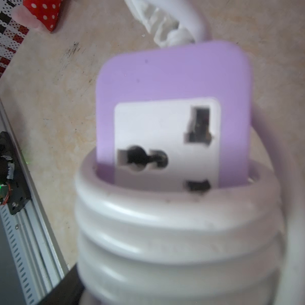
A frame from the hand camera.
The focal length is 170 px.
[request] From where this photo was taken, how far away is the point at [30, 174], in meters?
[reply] about 0.440 m
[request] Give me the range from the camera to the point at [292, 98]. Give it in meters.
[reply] about 0.196 m
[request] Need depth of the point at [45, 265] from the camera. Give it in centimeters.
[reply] about 38.6 cm
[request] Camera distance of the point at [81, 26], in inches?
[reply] about 15.7 in
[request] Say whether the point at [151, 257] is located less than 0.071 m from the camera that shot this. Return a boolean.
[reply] true
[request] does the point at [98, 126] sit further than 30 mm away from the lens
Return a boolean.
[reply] true
